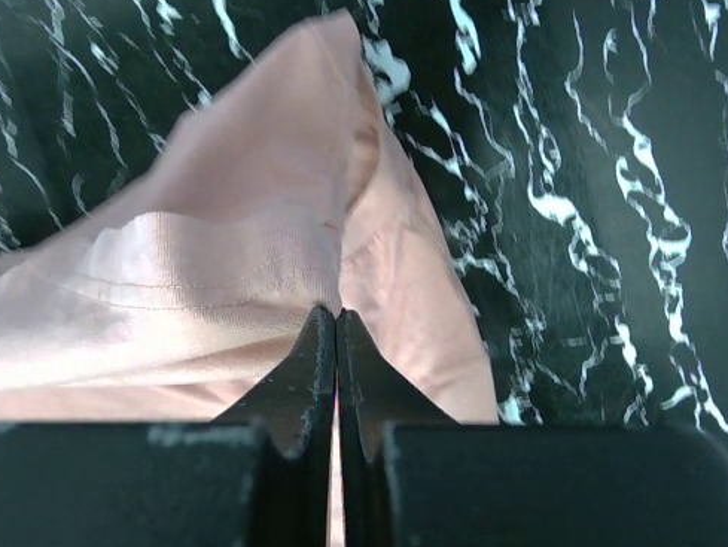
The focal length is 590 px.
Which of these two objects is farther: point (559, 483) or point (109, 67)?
point (109, 67)

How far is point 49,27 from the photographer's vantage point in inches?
14.91

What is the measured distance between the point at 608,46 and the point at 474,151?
0.100 metres

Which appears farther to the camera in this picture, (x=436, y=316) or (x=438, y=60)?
(x=436, y=316)

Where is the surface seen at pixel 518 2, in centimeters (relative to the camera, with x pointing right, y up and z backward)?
(9.4, 16.4, -34.8)

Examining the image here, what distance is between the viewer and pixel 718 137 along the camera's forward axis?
360 mm

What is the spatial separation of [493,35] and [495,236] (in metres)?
0.127

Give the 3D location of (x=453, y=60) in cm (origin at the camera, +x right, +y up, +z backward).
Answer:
(5.6, 13.4, -36.1)

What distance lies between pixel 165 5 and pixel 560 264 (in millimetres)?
311

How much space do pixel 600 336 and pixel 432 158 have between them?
0.546 feet

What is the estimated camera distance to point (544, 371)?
41.4 cm

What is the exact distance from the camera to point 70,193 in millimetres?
410

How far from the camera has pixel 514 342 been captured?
41.0cm

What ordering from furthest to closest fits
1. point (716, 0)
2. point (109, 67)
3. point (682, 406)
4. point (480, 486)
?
1. point (682, 406)
2. point (109, 67)
3. point (716, 0)
4. point (480, 486)

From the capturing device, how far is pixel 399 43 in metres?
0.361

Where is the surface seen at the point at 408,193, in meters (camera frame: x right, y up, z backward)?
(0.029, 0.053, -0.379)

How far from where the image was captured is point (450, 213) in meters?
0.389

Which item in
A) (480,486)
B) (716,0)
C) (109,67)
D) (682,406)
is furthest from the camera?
(682,406)

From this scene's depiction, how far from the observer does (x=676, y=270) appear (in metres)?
0.385

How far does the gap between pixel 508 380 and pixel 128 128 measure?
31.9 centimetres

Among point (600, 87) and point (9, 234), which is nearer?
point (600, 87)

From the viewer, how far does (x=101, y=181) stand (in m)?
0.405

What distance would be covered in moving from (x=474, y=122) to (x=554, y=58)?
61 millimetres
